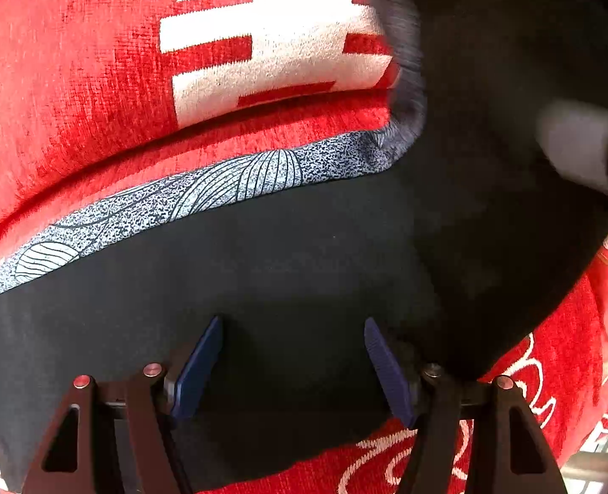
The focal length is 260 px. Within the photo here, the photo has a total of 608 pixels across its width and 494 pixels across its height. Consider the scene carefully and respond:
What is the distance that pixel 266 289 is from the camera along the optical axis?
0.466 ft

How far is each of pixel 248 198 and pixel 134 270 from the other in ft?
0.29

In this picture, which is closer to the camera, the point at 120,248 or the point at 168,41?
the point at 168,41

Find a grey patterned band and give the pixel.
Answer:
[191, 198]

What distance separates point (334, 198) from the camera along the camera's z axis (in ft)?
0.55

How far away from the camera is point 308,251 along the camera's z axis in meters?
0.15

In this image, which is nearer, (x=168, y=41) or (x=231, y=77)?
(x=168, y=41)

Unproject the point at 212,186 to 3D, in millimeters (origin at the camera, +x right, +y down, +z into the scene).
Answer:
(-61, -40, 164)

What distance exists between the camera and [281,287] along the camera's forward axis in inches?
5.62

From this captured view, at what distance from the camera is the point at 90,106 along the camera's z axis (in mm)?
107

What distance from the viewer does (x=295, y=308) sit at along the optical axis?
0.14 m

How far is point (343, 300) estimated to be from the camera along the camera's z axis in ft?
0.46

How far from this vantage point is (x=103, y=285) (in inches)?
5.23

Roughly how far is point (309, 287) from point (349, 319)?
0.03m

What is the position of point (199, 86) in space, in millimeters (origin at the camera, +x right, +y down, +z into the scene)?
(-67, -105, 137)

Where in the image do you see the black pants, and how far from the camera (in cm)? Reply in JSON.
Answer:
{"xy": [292, 266], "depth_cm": 14.8}

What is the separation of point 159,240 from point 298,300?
0.319 ft

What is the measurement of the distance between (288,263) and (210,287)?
1.85 inches
